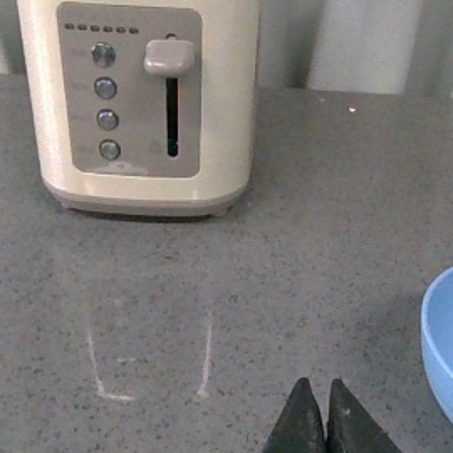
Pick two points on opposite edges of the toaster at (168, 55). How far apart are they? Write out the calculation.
Physical size ≈ 14.2 cm
Endpoints: (23, 47), (256, 60)
Size in pixels = √((256 - 23)² + (60 - 47)²) = 233 px
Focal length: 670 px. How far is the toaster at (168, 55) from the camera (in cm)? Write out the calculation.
Depth = focal length · physical size / size in pixels = 670 · 14.2 / 233 = 40.8 cm
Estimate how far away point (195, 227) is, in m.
0.48
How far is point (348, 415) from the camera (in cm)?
8.9
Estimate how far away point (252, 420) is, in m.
0.33
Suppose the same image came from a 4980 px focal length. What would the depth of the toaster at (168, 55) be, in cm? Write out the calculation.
Depth = focal length · physical size / size in pixels = 4980 · 14.2 / 233 = 303.5 cm
